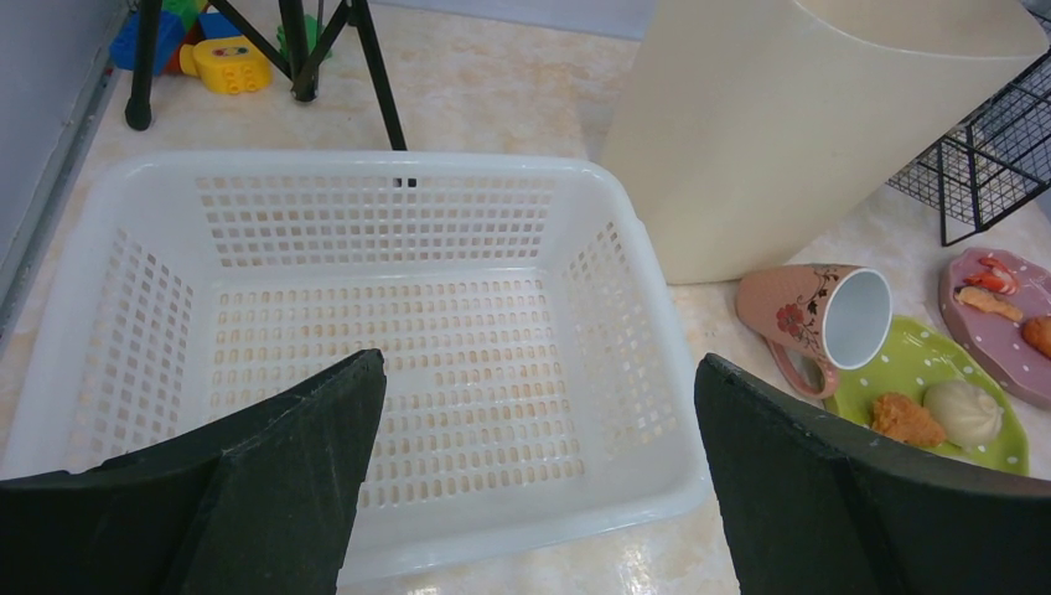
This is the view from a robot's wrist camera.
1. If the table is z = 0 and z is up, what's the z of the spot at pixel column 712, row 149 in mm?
158 millimetres
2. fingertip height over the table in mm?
255 millimetres
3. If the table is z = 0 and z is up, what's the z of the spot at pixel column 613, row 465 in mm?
16 millimetres
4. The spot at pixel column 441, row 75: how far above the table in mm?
0 millimetres
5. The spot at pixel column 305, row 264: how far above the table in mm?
17 millimetres
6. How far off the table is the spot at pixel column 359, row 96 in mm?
0 millimetres
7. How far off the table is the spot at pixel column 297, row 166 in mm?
103 millimetres
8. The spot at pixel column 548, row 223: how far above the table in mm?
55 millimetres
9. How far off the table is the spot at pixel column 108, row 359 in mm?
79 millimetres
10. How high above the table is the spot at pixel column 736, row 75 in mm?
212 millimetres
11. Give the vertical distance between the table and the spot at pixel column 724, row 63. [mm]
212 millimetres
